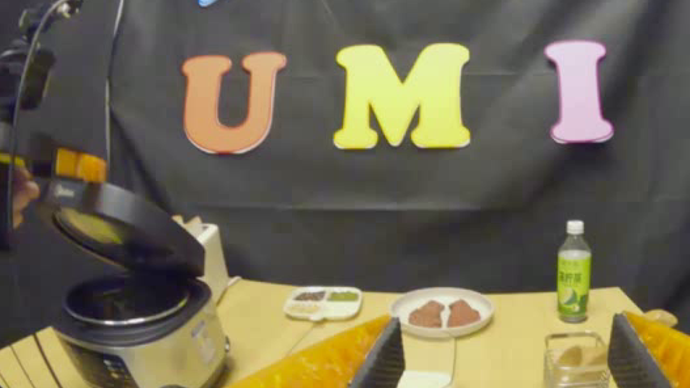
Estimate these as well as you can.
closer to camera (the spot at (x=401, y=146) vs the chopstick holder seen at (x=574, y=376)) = the chopstick holder seen at (x=574, y=376)
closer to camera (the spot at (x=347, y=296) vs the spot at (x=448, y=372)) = the spot at (x=448, y=372)
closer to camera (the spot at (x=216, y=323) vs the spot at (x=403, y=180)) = the spot at (x=216, y=323)
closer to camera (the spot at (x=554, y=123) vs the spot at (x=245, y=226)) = the spot at (x=554, y=123)
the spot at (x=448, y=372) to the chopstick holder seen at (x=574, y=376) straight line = 20.4 cm
